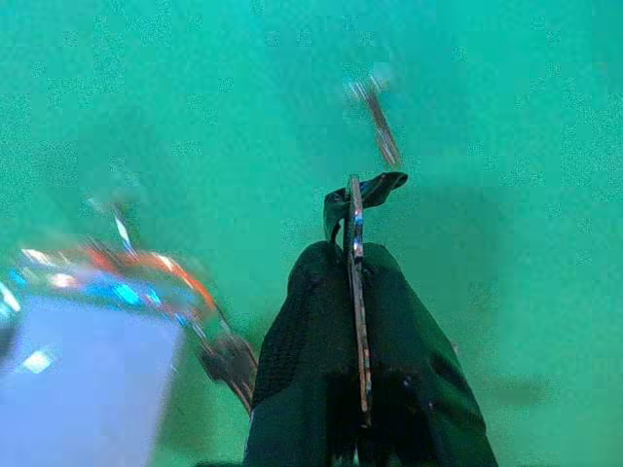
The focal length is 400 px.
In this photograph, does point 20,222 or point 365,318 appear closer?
point 365,318

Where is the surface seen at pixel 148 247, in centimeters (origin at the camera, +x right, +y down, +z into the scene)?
(-6.6, 0.6, 15.5)

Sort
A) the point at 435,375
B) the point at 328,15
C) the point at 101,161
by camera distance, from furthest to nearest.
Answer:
the point at 101,161, the point at 328,15, the point at 435,375

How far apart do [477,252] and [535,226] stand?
0.02m

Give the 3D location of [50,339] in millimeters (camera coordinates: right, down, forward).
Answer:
(-93, 37, 137)

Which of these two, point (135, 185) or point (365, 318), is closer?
point (365, 318)

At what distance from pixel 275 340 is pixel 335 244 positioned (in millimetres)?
29

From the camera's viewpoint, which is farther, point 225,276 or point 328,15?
point 225,276

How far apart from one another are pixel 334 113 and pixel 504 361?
11.6 centimetres

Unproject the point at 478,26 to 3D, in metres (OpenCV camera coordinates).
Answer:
(0.046, -0.059, 0.112)

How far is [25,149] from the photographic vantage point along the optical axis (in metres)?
0.14

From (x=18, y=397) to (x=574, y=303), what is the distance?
0.646 ft

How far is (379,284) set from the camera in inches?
2.92

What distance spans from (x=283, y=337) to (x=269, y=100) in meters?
0.08

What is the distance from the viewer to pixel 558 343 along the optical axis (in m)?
0.15

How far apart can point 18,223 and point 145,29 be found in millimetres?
97

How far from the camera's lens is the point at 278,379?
63 mm

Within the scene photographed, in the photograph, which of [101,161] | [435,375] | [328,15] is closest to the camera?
[435,375]

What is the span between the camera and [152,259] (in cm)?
15.6

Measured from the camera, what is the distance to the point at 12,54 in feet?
0.43

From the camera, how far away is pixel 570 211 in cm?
13.0

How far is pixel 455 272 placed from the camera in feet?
0.47

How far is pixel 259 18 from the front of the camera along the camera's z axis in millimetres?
118
